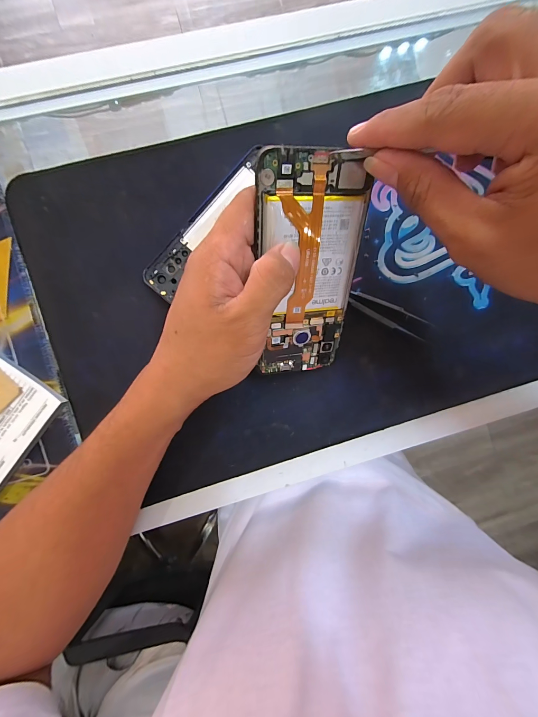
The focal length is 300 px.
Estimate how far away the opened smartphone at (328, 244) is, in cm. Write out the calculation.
Opposite edges: (311, 147), (303, 371)
Physical size across the view ≈ 15.4 cm
Apparent size = √((311 - 303)² + (371 - 147)²) = 224 px
Distance from the camera = focal length · physical size / apparent size = 300 · 15.4 / 224 = 20.6 cm
